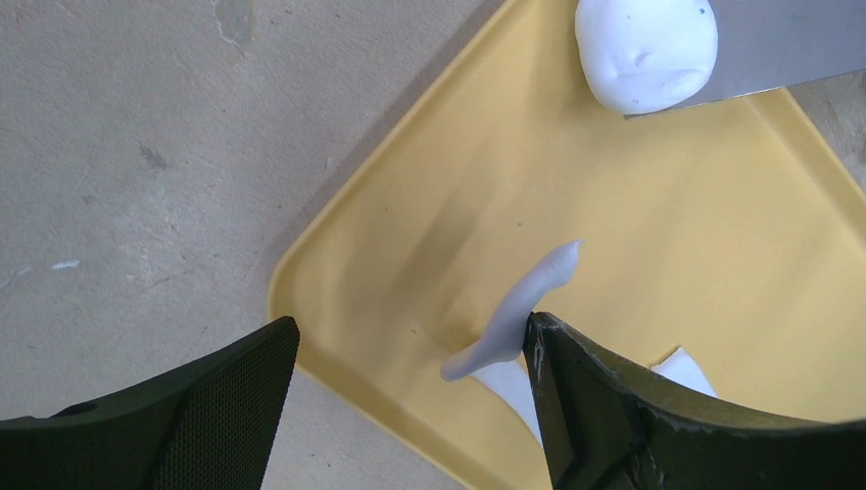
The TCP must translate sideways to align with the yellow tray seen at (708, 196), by 13.2 centimetres right.
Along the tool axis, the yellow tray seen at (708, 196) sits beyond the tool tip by 7.1 centimetres.
